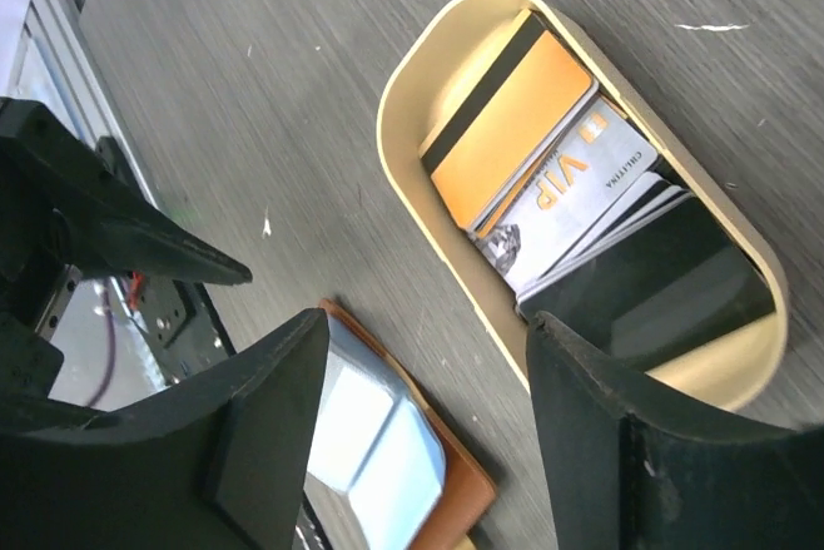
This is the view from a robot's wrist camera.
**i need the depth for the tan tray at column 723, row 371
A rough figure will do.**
8 inches

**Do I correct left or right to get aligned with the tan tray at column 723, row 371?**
Right

